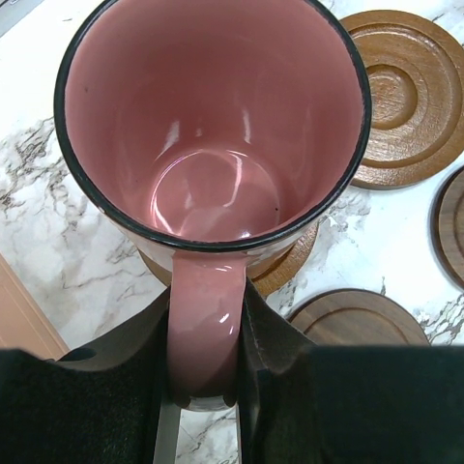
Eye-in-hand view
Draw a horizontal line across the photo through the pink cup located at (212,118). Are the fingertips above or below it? below
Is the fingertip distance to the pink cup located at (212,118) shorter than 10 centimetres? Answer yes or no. yes
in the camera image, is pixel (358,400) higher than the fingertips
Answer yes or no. no
